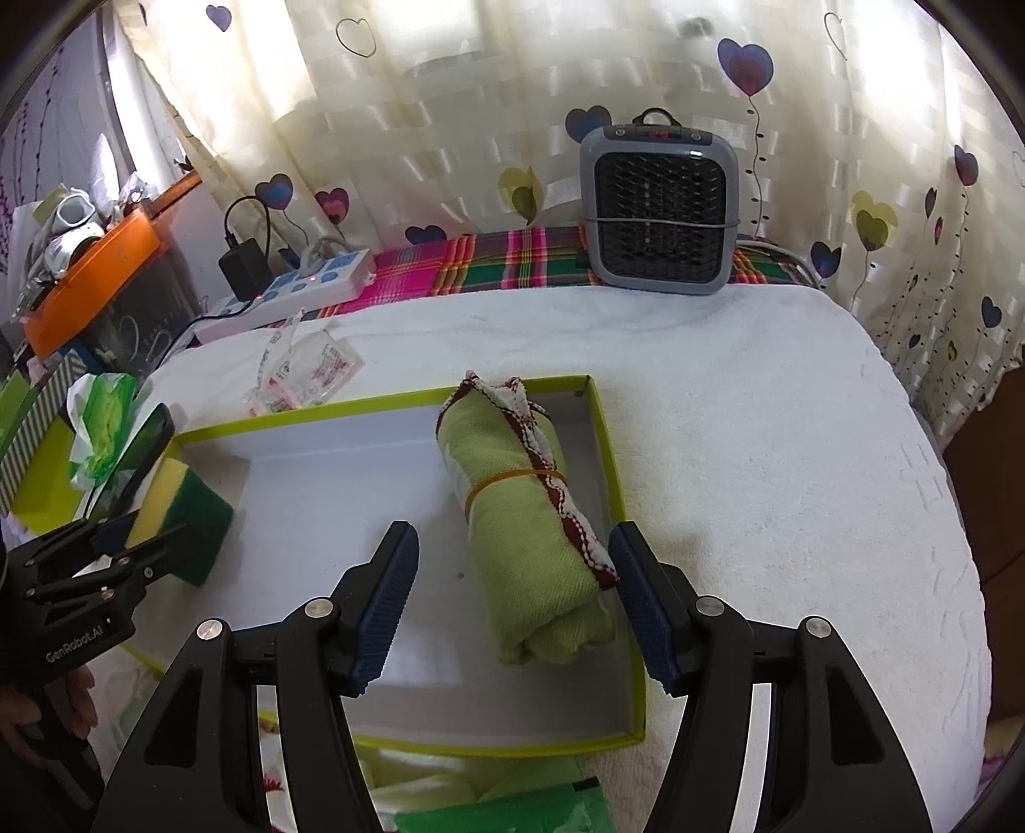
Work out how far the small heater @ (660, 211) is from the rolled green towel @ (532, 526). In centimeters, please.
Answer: 23.9
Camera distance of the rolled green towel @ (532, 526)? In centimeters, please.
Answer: 11.4
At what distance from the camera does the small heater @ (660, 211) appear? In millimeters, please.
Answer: 232
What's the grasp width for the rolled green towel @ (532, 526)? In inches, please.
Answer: 1.4
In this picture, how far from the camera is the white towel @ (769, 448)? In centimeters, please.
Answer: 17.4
